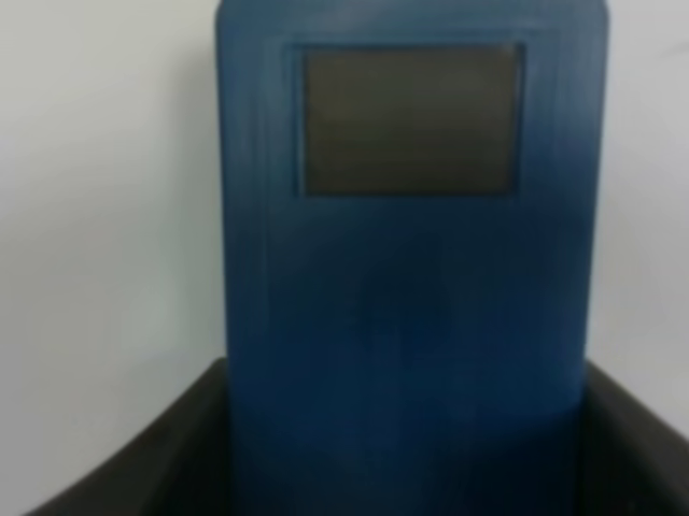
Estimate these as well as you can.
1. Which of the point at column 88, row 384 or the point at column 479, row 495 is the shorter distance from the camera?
point at column 479, row 495
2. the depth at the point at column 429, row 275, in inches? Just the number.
3.7
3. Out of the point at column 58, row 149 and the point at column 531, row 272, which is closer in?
point at column 531, row 272
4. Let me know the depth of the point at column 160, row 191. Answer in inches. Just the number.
4.9
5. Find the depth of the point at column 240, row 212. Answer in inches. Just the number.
3.6
